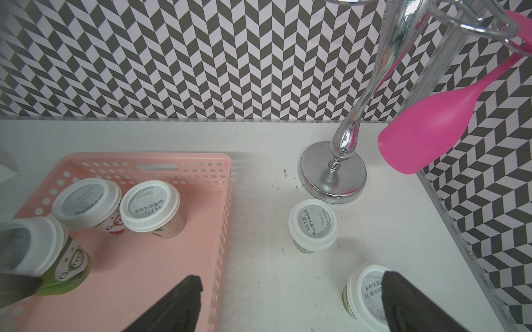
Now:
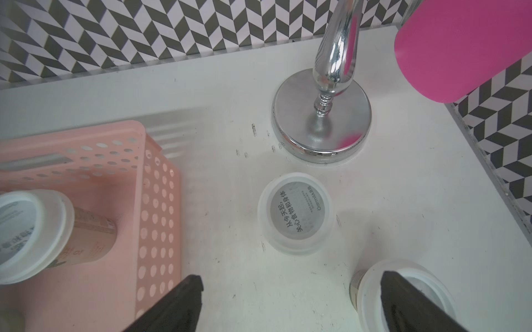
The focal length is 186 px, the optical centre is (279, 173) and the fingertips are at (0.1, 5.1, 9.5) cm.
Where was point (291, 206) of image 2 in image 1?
[310, 218]
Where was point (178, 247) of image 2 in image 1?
[226, 239]
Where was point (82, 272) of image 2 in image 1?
[158, 244]
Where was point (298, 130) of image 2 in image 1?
[315, 178]
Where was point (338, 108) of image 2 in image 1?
[344, 169]
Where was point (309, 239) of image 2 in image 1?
[320, 239]
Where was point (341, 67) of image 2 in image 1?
[348, 144]
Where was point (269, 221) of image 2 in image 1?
[296, 224]
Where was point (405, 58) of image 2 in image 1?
[384, 147]
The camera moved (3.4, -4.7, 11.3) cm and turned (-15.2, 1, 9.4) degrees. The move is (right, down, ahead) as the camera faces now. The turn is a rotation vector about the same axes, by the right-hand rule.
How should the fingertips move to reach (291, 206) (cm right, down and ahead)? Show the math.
Same point in image 1: (310, 218)
Lens distortion: small
With the camera's turn undone = (310, 218) rotated by (15.2, -1, -9.4) degrees = (309, 163)
Disparity in y = 163 - 206 = -43 px
Pixels from centre = 163 - 173 = -10 px
Depth = (focal length × move down - pixels from centre × move ahead) / disparity = (186 × (-4.7) - (-10) × 11.3) / (-43) = (-874.2 - (-113)) / (-43) = -761.2 / (-43) = 17.7 cm
Right of the camera ≈ 1.1 cm
Down from the camera ≈ 2.9 cm
From the fingertips = (right, down, depth) - fingertips = (1.1, 2.9, 17.7) - (0.1, 5.1, 9.5) = (1.0, -2.2, 8.2) cm
Between the fingers? no
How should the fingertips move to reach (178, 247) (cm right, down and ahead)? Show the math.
Same point in image 1: (226, 239)
Lens distortion: small
With the camera's turn undone = (226, 239) rotated by (15.2, -1, -9.4) degrees = (233, 195)
Disparity in x = 233 - 178 = 55 px
Pixels from centre = 233 - 279 = -46 px
Depth = (focal length × move right - pixels from centre × move ahead) / disparity = (186 × 3.4 - (-46) × 11.3) / 55 = (632.4 - (-519.8)) / 55 = 1152.2 / 55 = 20.9 cm
Right of the camera ≈ -11.5 cm
Down from the camera ≈ 7.7 cm
From the fingertips = (right, down, depth) - fingertips = (-11.5, 7.7, 20.9) - (0.1, 5.1, 9.5) = (-11.6, 2.6, 11.4) cm
Between the fingers? no
